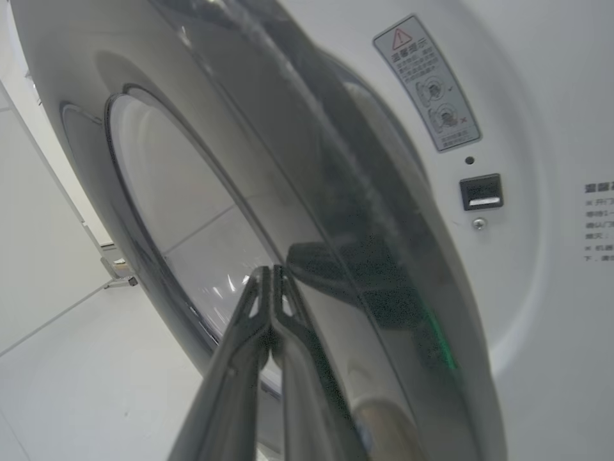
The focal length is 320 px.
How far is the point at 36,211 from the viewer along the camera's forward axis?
170.2 cm

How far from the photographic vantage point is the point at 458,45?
0.689 ft

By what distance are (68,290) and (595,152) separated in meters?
2.338

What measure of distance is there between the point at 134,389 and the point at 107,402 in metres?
0.103

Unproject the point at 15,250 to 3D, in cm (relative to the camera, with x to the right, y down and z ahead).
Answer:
(-167.2, 10.8, 160.2)

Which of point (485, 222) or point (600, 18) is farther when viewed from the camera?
point (485, 222)

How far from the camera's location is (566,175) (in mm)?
196

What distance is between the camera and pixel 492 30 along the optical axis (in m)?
0.191

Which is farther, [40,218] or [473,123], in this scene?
[40,218]

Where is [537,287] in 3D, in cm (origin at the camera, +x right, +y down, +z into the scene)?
(16.2, 4.0, 23.3)

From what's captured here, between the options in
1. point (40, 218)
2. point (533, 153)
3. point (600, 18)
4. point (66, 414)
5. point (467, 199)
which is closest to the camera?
point (600, 18)

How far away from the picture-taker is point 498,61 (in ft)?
0.646

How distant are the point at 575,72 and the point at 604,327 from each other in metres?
0.169

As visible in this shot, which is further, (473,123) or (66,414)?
(66,414)

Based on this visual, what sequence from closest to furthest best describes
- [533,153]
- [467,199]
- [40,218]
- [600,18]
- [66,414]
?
[600,18] → [533,153] → [467,199] → [66,414] → [40,218]

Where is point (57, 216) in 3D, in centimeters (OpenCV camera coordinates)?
(-154.7, -9.2, 178.7)

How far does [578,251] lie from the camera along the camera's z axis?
21.0cm

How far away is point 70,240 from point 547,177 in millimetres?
2312

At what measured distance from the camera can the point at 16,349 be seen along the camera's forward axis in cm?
162.7

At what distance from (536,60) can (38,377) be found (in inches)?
74.04

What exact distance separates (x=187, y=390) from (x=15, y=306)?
1.486m

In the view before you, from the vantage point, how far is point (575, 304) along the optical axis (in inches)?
8.88

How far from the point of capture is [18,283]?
159.4cm
